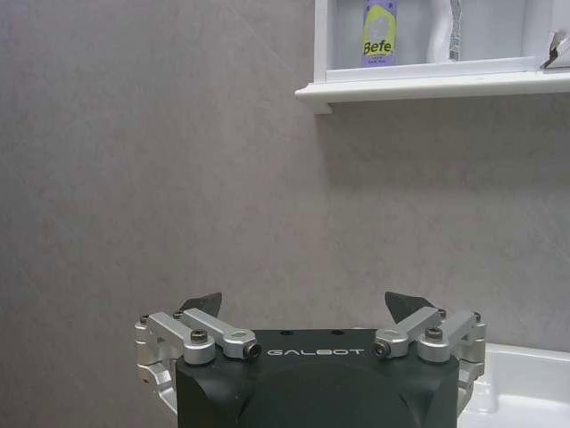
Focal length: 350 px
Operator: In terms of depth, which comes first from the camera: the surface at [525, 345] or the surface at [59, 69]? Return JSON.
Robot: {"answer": "surface at [525, 345]"}
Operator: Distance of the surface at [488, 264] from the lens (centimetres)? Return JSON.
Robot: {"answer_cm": 53.6}
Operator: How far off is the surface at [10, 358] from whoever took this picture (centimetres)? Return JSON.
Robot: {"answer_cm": 85.2}
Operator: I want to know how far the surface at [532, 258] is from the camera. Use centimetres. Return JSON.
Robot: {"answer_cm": 51.8}
